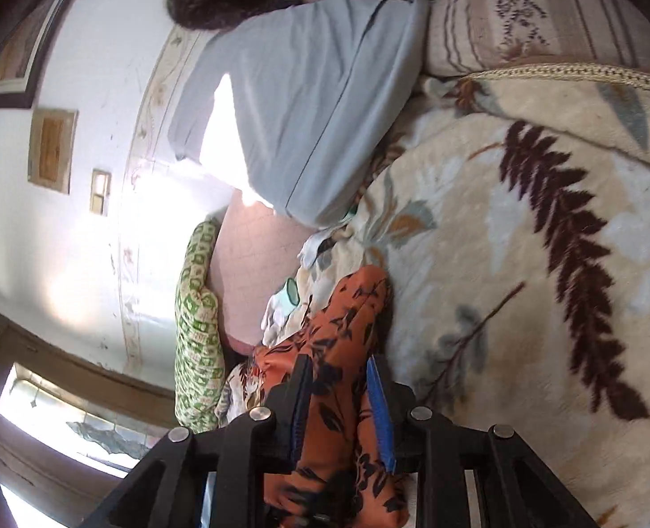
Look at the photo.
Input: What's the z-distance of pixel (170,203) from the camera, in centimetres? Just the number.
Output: 76
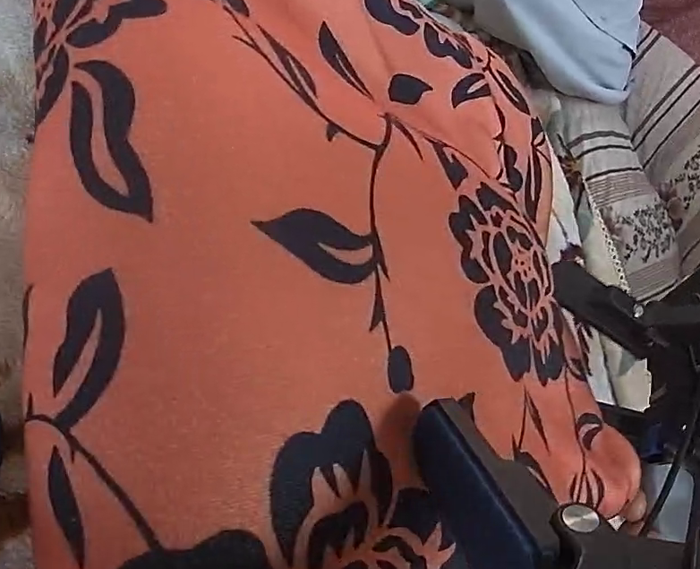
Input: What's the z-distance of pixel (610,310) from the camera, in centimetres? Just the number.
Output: 20
